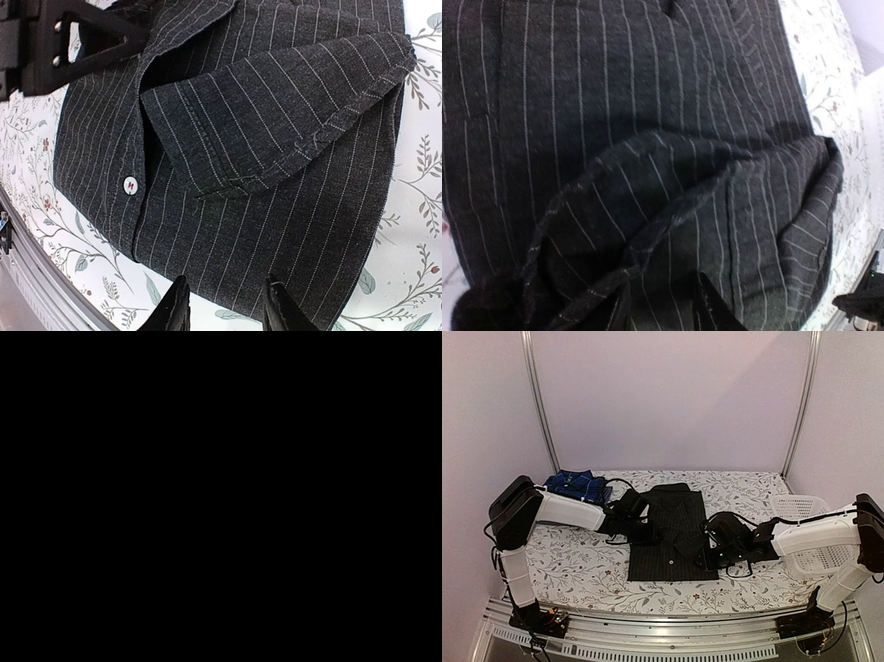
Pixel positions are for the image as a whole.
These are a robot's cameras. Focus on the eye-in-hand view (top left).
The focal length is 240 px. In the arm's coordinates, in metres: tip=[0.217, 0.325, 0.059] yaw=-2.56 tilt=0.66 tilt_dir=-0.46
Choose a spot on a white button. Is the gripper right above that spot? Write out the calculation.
White button: at (128, 185)
Where the gripper would land: (247, 262)
Offset right in the image ≈ -0.076 m
Offset up in the image ≈ 0.046 m
Image right, in the arm's axes = (cos(yaw), sin(yaw)) = (cos(-2.56), sin(-2.56)) = (-0.836, -0.549)
Image up, in the arm's axes = (-sin(yaw), cos(yaw)) = (0.549, -0.836)
Move = offset right × image right + offset up × image up = -0.076 × (-0.836, -0.549) + 0.046 × (0.549, -0.836) = (0.089, 0.003) m
Goal = tip + move = (0.217, 0.325) + (0.089, 0.003) = (0.306, 0.328) m
Distance to move = √(0.089² + 0.003²) = 0.089 m
Lined up (within 0.02 m)? 0.089 ≥ 0.02, so no
